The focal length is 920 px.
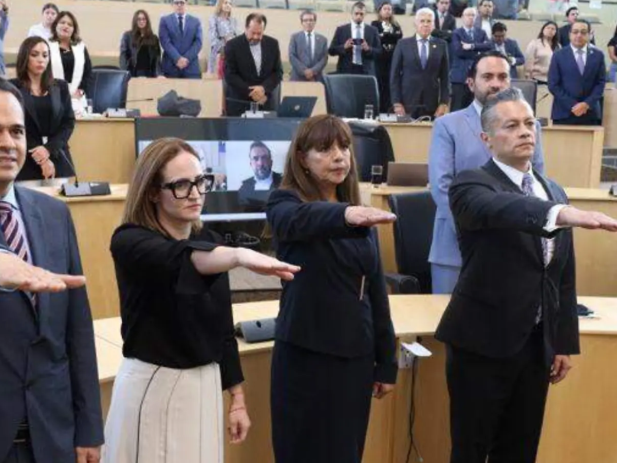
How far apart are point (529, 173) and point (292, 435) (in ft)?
3.31

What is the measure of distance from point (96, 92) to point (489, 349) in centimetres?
522

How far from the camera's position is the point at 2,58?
28.0 feet

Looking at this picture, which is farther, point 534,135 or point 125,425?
point 534,135

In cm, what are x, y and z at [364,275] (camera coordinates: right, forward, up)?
(15, 241, -11)

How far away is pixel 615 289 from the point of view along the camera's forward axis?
16.3ft

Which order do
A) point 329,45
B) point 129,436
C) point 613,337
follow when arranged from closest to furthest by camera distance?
point 129,436, point 613,337, point 329,45

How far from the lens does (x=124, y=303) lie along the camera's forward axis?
206 centimetres

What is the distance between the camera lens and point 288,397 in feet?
7.89

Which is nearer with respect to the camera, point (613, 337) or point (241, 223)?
point (613, 337)

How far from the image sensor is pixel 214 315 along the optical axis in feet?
6.78

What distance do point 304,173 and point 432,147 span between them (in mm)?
1290

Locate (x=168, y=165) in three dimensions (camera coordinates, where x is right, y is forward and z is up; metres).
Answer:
(-0.31, 1.99, 0.14)

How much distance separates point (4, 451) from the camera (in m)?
1.61

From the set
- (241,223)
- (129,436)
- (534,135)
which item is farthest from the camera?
(241,223)

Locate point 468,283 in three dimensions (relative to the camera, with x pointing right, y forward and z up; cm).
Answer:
(45, 263, -15)

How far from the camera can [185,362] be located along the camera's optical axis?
2.03 metres

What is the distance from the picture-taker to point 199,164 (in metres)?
2.03

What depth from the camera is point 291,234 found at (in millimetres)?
2280

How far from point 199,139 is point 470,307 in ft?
10.4

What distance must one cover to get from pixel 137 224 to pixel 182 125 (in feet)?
11.9

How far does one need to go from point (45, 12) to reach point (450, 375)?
6.15 meters

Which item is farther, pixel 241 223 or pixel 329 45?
pixel 329 45
